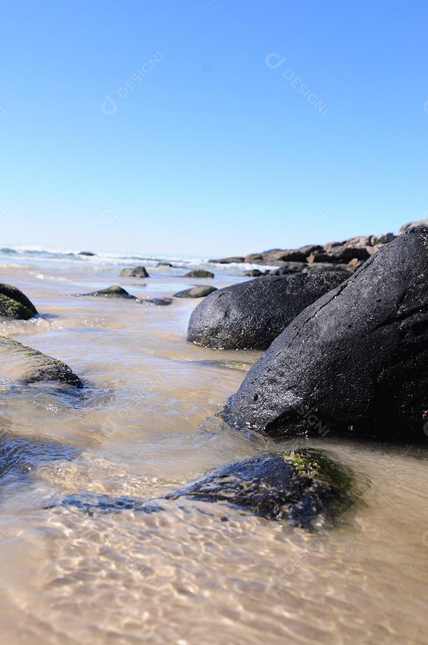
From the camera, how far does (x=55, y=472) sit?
107 inches

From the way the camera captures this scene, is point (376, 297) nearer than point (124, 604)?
No

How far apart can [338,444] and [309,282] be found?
411cm

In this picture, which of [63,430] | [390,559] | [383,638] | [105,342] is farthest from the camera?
[105,342]

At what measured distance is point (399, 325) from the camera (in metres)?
3.57

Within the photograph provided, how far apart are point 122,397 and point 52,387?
0.54m

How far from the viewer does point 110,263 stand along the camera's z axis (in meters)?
37.5

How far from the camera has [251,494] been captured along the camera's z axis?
251cm

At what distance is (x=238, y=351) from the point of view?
686 centimetres

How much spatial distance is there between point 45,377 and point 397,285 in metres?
2.76

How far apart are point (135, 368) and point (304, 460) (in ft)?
9.08

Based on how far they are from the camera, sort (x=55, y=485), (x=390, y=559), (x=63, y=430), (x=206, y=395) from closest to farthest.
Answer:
1. (x=390, y=559)
2. (x=55, y=485)
3. (x=63, y=430)
4. (x=206, y=395)

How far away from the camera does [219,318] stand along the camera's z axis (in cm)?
712

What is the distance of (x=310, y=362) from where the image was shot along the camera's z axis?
3754mm

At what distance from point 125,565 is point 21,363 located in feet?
9.45

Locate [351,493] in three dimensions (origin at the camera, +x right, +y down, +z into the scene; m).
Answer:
(0.67, 0.84, 2.65)

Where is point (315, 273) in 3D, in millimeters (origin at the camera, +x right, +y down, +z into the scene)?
(1428, -684, 7609)

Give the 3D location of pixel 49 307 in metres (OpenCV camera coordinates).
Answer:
(-3.01, -0.28, 9.88)

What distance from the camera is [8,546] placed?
2023 millimetres

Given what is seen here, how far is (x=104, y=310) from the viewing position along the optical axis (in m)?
9.77

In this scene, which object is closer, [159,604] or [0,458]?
[159,604]

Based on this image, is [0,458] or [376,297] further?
[376,297]

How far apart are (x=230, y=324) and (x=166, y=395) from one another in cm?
277
